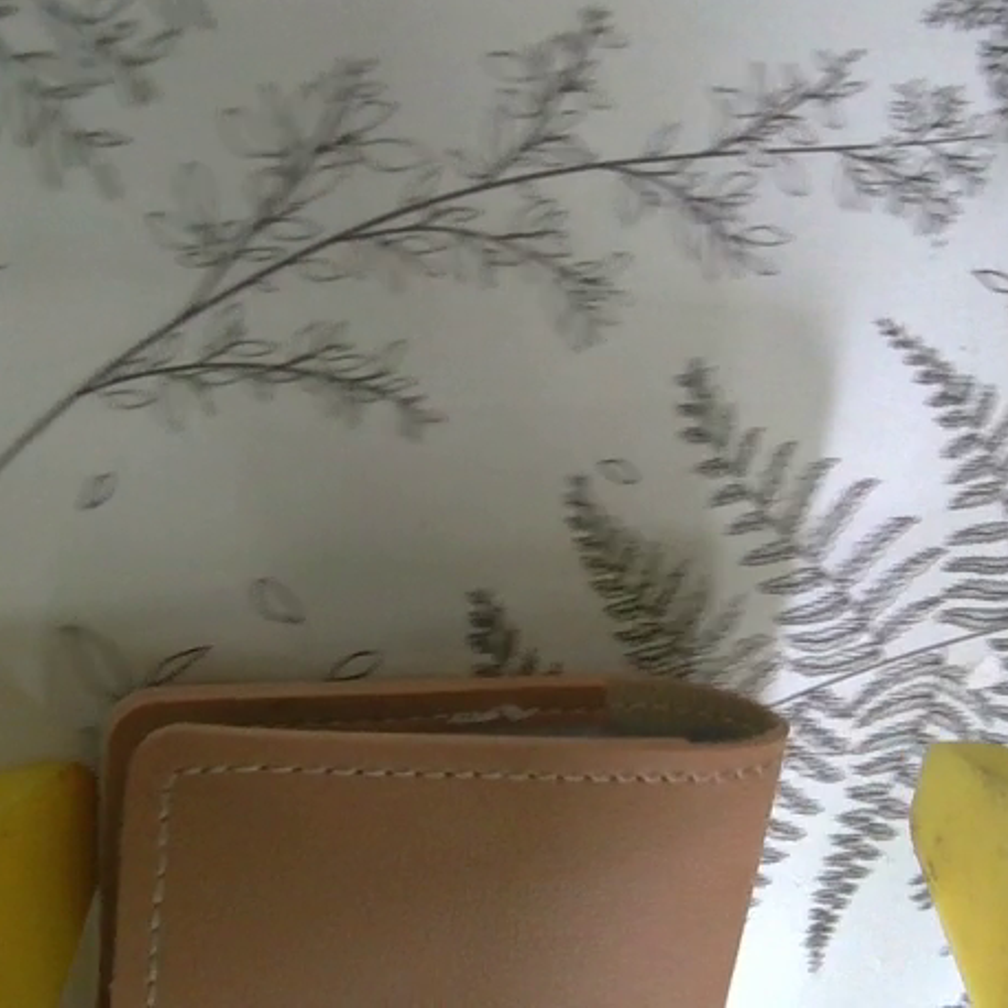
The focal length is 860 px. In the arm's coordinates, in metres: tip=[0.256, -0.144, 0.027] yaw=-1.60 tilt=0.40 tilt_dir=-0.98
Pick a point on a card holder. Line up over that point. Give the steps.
Card holder: pixel (441, 855)
Where the gripper would land: (505, 794)
Error right in the image ≈ -0.009 m
Error up in the image ≈ -0.003 m
Image right, in the arm's axes = (cos(yaw), sin(yaw)) = (cos(-1.60), sin(-1.60)) = (-0.029, -1.000)
Image up, in the arm's axes = (-sin(yaw), cos(yaw)) = (1.000, -0.029)
Move = error right × image right + error up × image up = -0.009 × (-0.029, -1.000) + (-0.003) × (1.000, -0.029) = (-0.003, 0.009) m
New position = tip + move = (0.256, -0.144) + (-0.003, 0.009) = (0.253, -0.135) m
Length of the move = √((-0.003)² + 0.009²) = 0.009 m
Lined up before moving (within 0.02 m)? 0.009 < 0.02, so yes
